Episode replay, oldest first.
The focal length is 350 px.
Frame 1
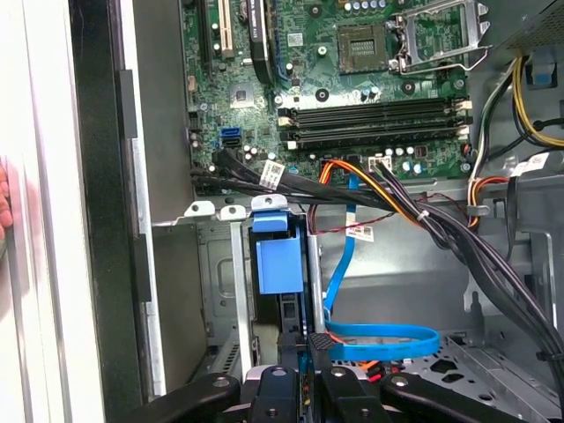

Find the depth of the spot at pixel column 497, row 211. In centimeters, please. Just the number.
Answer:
26.2
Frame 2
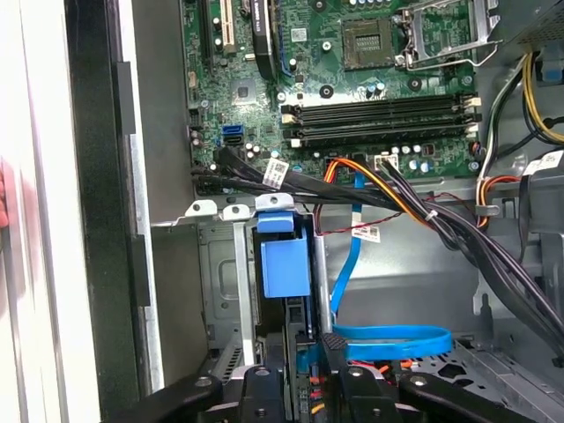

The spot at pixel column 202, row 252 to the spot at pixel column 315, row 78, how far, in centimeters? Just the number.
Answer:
18.2
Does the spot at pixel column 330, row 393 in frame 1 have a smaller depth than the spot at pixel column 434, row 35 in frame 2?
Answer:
Yes
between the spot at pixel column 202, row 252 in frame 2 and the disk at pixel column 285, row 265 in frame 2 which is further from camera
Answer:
spot at pixel column 202, row 252 in frame 2
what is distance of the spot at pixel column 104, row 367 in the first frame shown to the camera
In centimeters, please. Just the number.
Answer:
15.7
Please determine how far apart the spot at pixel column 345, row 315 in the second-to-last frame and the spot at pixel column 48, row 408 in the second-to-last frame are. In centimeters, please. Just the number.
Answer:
30.7
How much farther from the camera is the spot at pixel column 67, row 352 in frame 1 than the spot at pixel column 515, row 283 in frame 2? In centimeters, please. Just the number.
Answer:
13.8
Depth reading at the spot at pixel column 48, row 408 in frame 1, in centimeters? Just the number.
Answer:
34.3
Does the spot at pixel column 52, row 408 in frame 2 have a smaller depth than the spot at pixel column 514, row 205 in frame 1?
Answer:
No
